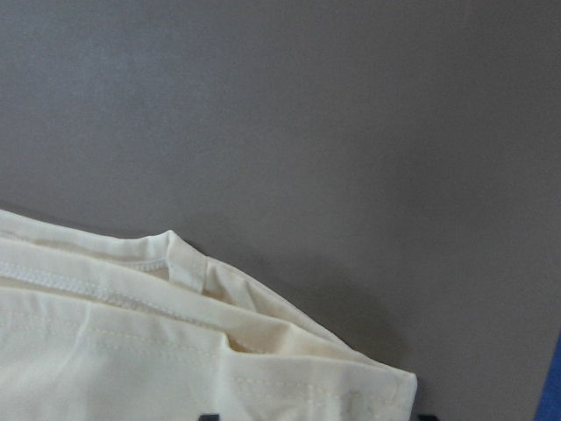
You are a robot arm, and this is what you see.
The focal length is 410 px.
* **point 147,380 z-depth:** 19cm
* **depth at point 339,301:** 18cm
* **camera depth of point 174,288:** 19cm
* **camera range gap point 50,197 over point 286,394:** 4cm
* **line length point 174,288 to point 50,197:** 8cm
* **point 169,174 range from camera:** 20cm
